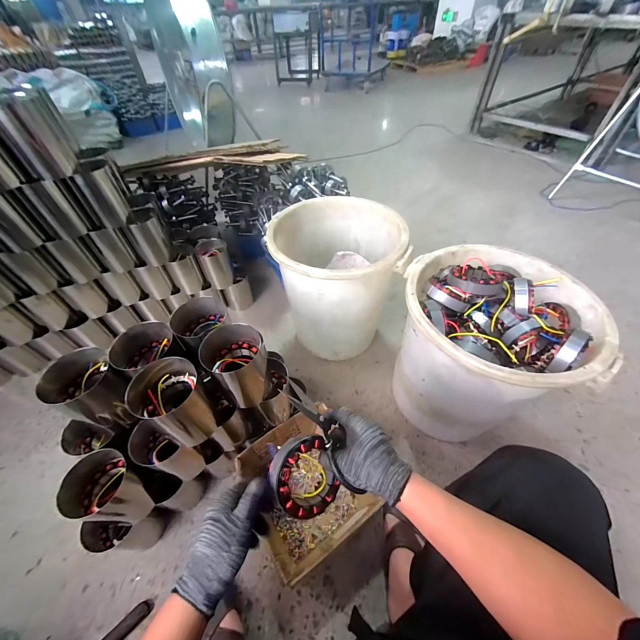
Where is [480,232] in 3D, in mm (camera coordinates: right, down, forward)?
(933, -510, 1617)

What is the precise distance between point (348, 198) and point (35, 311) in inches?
44.53

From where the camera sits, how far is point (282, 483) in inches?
15.71

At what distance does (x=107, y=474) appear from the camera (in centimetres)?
61.7

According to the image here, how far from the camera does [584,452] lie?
33.66 inches

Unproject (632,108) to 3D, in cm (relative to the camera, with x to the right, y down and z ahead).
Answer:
(190.1, -128.8, 168.9)

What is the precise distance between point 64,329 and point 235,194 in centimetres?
89.2

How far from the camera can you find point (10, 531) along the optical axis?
0.770 meters

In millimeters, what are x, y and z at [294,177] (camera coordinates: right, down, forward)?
(-102, -560, 1093)

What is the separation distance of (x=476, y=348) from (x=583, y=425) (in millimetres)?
685

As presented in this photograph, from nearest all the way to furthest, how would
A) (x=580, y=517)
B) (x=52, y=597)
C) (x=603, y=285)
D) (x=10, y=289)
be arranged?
(x=580, y=517) → (x=52, y=597) → (x=10, y=289) → (x=603, y=285)

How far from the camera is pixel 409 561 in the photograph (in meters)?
0.603

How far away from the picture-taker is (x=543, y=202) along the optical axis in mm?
1742

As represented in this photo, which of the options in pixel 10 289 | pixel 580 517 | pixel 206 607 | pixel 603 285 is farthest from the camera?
pixel 603 285

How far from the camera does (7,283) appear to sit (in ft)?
2.852

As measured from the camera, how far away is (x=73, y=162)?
2.479 ft

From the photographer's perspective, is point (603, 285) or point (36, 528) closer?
point (36, 528)

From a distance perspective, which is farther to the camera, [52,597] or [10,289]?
[10,289]

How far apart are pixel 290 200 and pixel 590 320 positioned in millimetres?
970

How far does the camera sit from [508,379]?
504 mm

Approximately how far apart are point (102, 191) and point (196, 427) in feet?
2.425

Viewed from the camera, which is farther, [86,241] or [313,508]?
[86,241]

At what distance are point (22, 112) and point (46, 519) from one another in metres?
1.042
